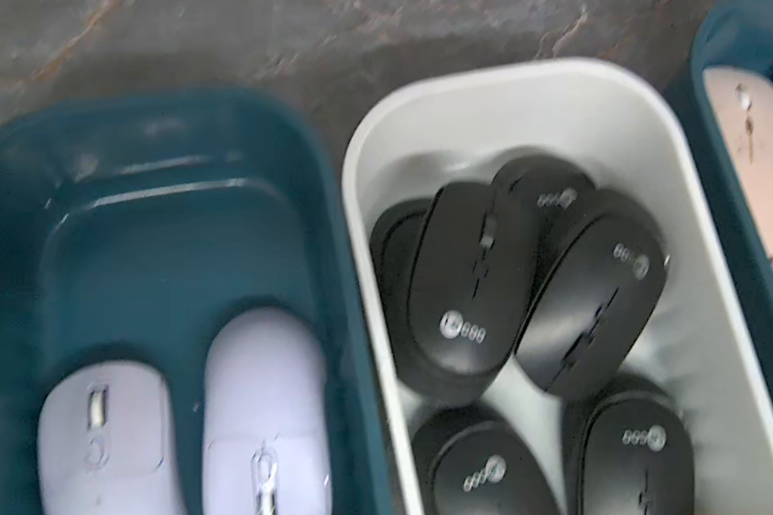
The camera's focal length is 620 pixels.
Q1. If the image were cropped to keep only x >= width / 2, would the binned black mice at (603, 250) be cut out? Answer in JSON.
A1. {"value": "no"}

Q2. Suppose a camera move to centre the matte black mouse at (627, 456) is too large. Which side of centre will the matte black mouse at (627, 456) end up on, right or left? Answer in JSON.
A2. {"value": "left"}

